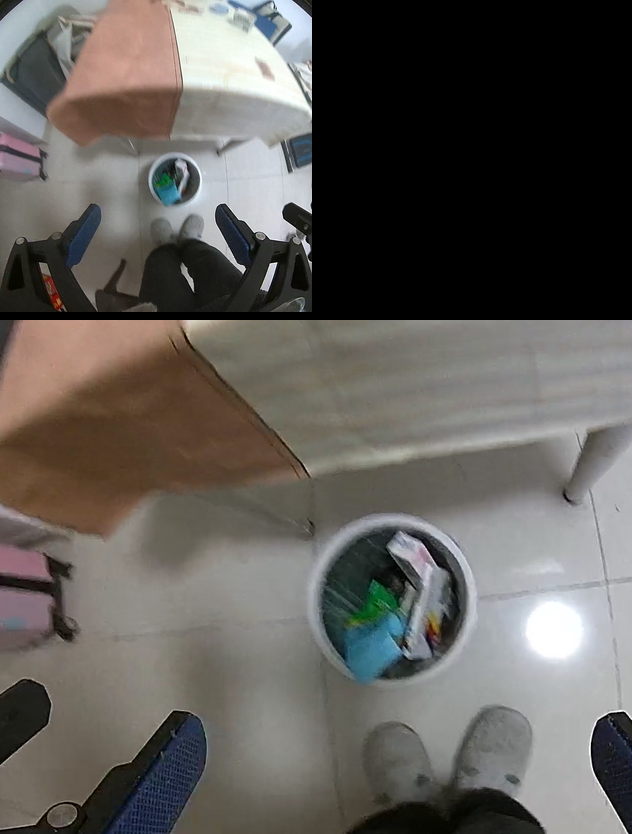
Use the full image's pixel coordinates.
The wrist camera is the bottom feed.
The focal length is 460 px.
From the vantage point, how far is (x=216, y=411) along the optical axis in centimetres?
35.7

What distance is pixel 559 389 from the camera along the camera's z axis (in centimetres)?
32.5

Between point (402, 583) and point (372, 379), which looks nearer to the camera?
point (372, 379)

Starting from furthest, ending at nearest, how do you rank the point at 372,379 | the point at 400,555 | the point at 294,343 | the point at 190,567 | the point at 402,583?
the point at 190,567, the point at 402,583, the point at 400,555, the point at 372,379, the point at 294,343

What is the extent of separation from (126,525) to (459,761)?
999mm

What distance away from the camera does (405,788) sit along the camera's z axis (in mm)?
771

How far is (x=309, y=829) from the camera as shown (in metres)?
0.898

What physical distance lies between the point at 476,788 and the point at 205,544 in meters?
0.786

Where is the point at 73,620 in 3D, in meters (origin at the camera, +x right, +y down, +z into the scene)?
(-0.714, 0.120, 1.212)

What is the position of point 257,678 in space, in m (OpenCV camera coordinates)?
(-0.131, 0.217, 0.981)

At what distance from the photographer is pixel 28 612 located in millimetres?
1060

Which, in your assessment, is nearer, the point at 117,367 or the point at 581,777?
the point at 117,367

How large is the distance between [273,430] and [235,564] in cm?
66.4

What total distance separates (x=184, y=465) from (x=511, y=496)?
0.652 m

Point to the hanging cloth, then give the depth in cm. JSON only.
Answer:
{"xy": [477, 322], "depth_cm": 25.5}

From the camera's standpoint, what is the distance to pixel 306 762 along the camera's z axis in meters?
0.918

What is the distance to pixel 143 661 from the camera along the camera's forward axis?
109.7 cm

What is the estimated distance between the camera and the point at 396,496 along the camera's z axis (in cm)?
92.7
